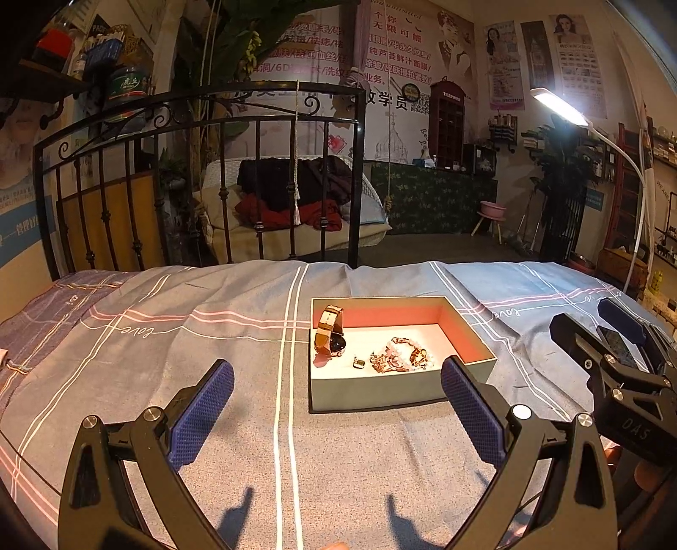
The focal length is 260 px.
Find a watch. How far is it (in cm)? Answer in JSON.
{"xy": [330, 342], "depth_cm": 31.3}
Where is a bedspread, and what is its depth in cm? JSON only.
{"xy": [278, 476], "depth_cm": 16.2}
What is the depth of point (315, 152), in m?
2.36
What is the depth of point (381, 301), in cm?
35.8
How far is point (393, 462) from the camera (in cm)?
18.1
